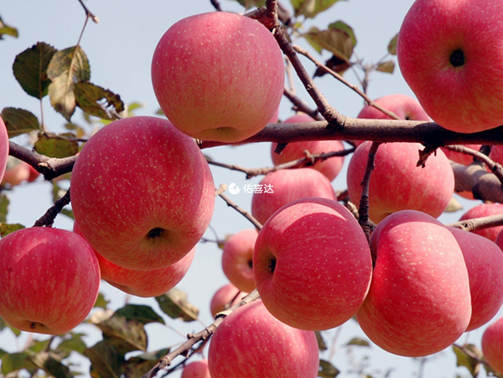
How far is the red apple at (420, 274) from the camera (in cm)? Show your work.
Edges: (413, 210), (413, 357)
Actual span ≈ 8.6 cm
Apparent span = 357 − 210 = 147 px
Focal length ≈ 2110 px
Distance = focal length × actual span ÷ apparent span = 2110 × 8.6 ÷ 147 = 123.4 cm
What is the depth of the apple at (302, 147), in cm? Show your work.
Edges: (272, 143), (343, 164)
Actual span ≈ 6.3 cm
Apparent span = √((343 − 272)² + (164 − 143)²) = 74 px
Distance = focal length × actual span ÷ apparent span = 2110 × 6.3 ÷ 74 = 179.6 cm
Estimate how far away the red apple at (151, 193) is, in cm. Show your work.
Edges: (143, 116), (143, 271)
Actual span ≈ 9.0 cm
Apparent span = 271 − 116 = 155 px
Distance = focal length × actual span ÷ apparent span = 2110 × 9.0 ÷ 155 = 122.5 cm
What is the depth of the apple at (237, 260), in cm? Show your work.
Edges: (243, 229), (240, 291)
Actual span ≈ 5.3 cm
Apparent span = √((243 − 240)² + (291 − 229)²) = 62 px
Distance = focal length × actual span ÷ apparent span = 2110 × 5.3 ÷ 62 = 180.4 cm
